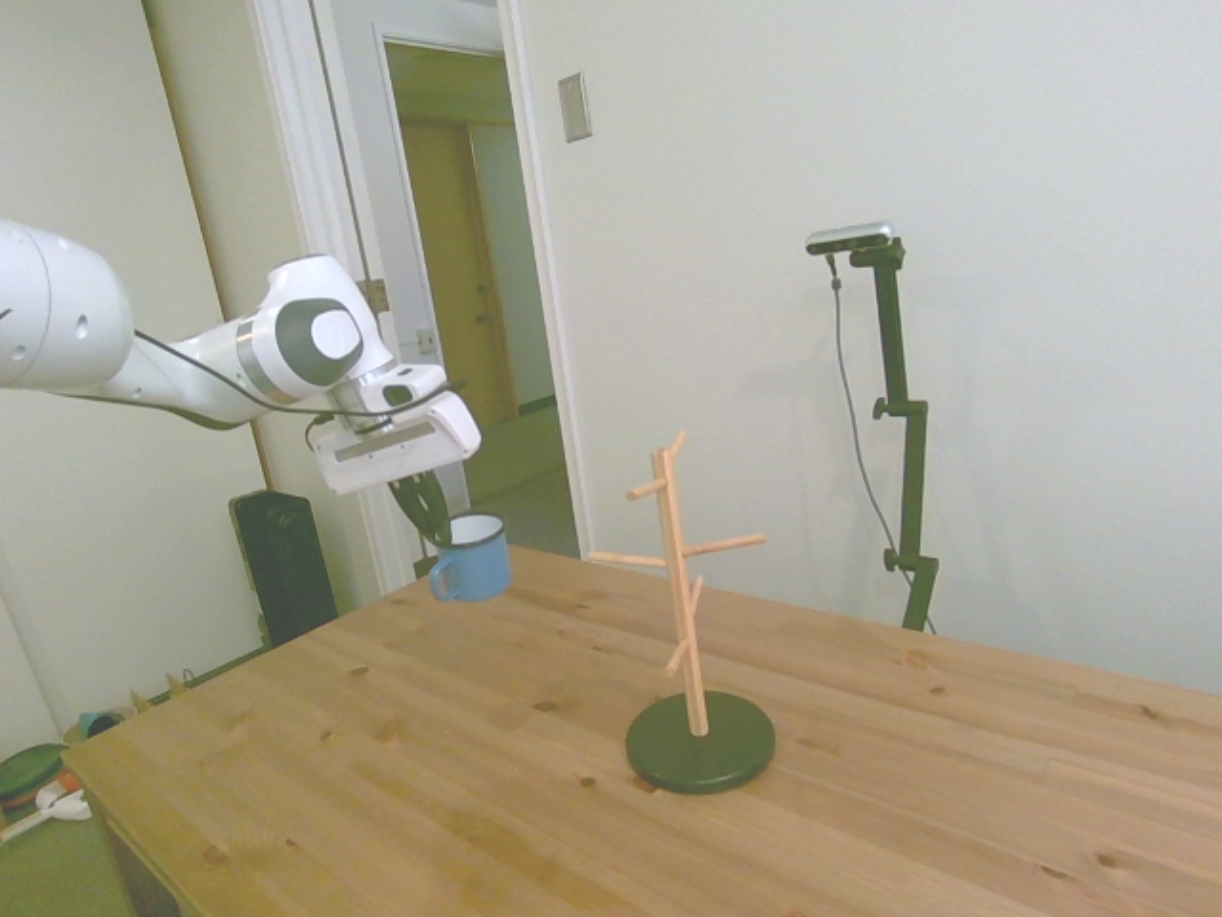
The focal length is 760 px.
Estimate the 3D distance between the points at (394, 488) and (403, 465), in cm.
4.2
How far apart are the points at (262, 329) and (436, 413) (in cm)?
18.6
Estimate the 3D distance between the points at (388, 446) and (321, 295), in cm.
18.0
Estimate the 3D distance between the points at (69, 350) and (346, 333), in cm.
27.1
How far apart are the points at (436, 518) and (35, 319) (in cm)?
46.7
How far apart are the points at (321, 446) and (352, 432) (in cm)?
4.8
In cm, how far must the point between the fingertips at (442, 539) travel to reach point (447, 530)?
1.5
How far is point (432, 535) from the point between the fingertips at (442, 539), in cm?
1.5
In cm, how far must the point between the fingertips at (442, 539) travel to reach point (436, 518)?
3.8
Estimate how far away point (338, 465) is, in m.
0.876
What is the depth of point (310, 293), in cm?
74.9
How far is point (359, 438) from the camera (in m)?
0.839
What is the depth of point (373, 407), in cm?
80.4
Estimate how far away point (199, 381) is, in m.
0.721
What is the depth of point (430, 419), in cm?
81.2
